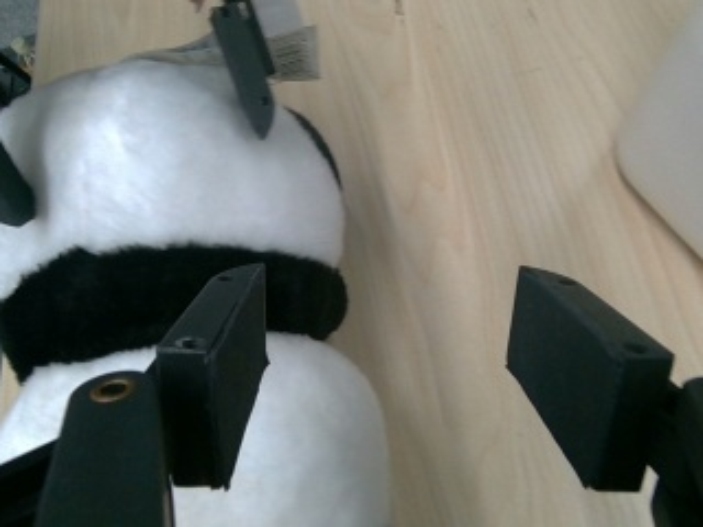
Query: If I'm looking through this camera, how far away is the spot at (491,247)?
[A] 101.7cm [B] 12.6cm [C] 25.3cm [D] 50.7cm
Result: C
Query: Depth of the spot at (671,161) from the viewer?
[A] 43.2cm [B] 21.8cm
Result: B
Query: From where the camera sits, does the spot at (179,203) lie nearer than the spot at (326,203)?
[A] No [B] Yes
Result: B
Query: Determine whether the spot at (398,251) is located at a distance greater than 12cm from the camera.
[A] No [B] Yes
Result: B
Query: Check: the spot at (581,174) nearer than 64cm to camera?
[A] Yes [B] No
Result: A
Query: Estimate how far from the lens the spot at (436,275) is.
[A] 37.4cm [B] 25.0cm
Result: B
